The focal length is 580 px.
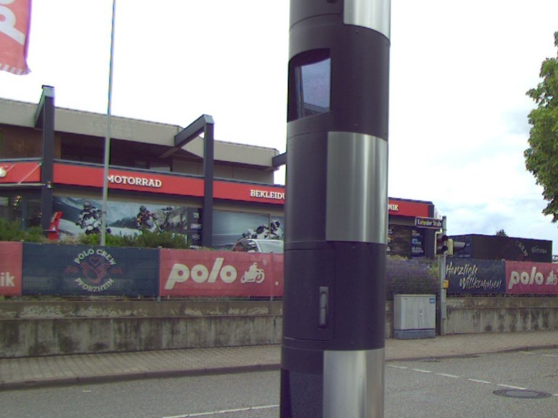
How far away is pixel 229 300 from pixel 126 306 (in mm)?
2159

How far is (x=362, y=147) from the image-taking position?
2.35 m

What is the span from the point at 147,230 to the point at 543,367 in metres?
19.3

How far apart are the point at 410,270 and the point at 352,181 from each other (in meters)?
13.4

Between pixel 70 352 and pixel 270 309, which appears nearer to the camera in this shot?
pixel 70 352

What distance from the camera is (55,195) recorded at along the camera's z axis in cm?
2732

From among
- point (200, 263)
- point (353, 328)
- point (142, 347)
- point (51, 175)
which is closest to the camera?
point (353, 328)

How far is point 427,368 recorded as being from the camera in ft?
30.7

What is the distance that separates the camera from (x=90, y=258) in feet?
38.4

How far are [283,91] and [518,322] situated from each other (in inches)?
630

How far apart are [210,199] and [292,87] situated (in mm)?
28009

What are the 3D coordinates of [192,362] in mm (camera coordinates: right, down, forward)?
(-1457, 2526, 9986)

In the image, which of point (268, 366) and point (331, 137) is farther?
point (268, 366)

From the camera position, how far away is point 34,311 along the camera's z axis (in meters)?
11.2

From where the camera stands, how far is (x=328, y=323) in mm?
2228

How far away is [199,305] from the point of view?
12496mm

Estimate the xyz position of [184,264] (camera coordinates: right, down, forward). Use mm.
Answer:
(-1959, 1136, 12518)

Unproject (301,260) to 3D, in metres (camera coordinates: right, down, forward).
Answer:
(0.10, 0.21, 2.42)

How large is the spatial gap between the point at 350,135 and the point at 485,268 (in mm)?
15242

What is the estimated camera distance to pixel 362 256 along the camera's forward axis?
2316mm

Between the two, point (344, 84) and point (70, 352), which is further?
point (70, 352)

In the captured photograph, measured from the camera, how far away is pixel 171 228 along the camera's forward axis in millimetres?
29385

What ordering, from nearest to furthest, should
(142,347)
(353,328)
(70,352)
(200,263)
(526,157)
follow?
(353,328)
(70,352)
(142,347)
(200,263)
(526,157)
